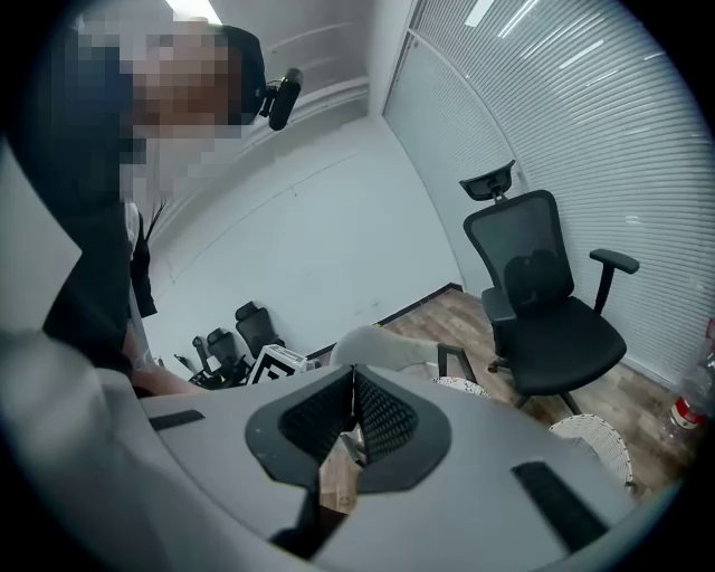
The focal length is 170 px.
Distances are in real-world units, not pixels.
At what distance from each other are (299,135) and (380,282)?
223.3 centimetres

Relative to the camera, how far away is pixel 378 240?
2038 millimetres

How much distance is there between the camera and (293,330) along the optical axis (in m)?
2.25

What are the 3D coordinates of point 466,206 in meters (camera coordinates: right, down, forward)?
(0.967, -0.699, 1.280)

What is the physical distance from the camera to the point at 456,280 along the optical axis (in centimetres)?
213.0

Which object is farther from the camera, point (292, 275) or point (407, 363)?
point (292, 275)

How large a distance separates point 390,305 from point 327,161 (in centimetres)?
203.6

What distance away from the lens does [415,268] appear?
2.13 m

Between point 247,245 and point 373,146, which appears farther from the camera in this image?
point 247,245

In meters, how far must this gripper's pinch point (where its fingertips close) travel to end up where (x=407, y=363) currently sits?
0.72

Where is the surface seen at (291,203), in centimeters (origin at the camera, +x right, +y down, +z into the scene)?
(-83.7, -100.9, 192.3)

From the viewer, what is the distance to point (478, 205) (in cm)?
113.6

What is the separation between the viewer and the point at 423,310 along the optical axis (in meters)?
2.12

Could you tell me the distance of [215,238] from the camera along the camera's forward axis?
1951 mm

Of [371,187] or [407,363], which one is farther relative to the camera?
[371,187]

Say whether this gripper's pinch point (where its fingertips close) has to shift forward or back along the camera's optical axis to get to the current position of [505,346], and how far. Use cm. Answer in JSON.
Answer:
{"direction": "forward", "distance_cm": 47.8}

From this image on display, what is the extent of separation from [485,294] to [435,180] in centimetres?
147.8

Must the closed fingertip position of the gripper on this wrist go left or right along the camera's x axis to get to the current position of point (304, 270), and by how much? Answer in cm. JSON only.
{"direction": "left", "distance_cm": 67.4}

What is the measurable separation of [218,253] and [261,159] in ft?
4.70

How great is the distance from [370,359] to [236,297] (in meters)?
2.31

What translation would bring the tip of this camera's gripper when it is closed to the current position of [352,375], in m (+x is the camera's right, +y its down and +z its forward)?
(0.004, 0.005, -0.007)

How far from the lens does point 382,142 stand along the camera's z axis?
5.809 feet

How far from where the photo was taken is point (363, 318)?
7.399 ft

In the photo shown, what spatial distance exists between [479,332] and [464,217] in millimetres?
1071

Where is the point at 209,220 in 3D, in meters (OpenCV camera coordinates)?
(-2.140, -0.920, 1.891)
